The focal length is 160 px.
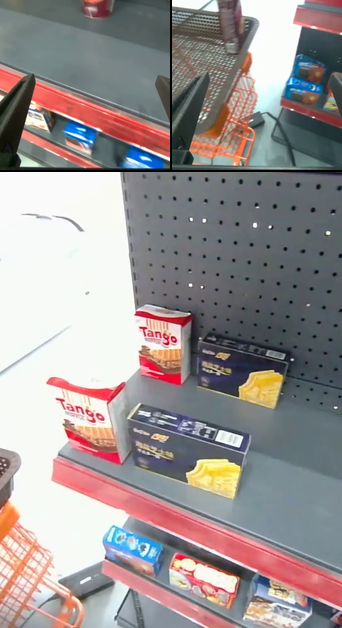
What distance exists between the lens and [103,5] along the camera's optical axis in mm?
340

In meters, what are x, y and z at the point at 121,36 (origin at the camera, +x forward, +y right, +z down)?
(0.343, 0.081, -0.105)

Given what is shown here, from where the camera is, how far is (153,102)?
9.83 inches

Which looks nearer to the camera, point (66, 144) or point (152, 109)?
point (152, 109)

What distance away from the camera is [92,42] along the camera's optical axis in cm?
32.7

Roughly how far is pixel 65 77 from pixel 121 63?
10.9 centimetres

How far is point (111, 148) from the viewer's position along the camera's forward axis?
594 mm

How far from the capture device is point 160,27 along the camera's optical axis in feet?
1.218

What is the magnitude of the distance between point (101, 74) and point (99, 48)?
66mm

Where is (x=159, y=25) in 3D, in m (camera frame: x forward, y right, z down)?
(0.376, 0.179, -0.143)

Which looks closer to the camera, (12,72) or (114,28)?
(12,72)

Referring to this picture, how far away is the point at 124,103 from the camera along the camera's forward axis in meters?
0.247

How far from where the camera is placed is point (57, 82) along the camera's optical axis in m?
0.265

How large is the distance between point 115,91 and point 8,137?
20.2 cm

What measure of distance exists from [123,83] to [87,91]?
6.5cm

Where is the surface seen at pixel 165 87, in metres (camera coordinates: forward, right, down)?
(0.108, 0.055, 0.001)

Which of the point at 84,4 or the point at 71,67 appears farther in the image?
the point at 84,4

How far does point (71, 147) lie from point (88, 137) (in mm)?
145

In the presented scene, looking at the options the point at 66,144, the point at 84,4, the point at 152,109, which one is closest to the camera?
the point at 152,109

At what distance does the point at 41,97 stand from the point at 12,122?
0.650ft

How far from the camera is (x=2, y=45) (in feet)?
1.018

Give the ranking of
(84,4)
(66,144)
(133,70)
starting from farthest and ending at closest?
1. (66,144)
2. (84,4)
3. (133,70)

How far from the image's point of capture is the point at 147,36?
348 mm
